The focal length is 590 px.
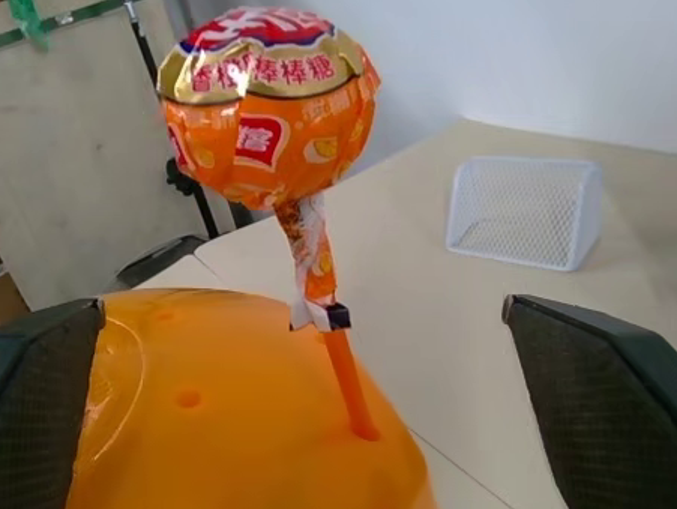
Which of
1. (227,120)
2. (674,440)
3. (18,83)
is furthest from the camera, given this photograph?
(18,83)

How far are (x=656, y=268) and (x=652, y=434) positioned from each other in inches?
17.50

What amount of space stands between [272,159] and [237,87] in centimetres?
1.4

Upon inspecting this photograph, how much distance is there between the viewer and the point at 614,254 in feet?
1.61

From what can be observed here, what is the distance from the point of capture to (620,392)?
0.07 metres

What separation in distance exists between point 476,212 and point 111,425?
1.598ft

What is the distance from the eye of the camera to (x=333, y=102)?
0.353 ft

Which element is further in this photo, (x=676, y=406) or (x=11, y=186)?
(x=11, y=186)

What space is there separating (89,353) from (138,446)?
0.02m

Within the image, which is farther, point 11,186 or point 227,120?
point 11,186

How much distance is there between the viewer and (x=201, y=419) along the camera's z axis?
0.370ft

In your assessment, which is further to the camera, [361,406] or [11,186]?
[11,186]

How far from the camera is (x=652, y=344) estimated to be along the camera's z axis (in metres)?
0.08

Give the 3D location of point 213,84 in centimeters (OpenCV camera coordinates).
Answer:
(-2.3, -3.1, 10.8)

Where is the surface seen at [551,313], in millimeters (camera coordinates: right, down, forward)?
(33, 9, 94)

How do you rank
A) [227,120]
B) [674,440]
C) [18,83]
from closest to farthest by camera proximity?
[674,440] → [227,120] → [18,83]

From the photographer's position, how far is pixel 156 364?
0.12 meters

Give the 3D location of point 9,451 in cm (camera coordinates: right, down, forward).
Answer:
(-3.8, 2.3, 6.3)

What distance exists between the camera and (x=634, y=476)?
0.07 meters

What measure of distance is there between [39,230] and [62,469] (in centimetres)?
100.1

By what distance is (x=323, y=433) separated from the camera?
0.12m

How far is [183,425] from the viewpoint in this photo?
11.1cm

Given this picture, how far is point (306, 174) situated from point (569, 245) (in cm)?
42.6
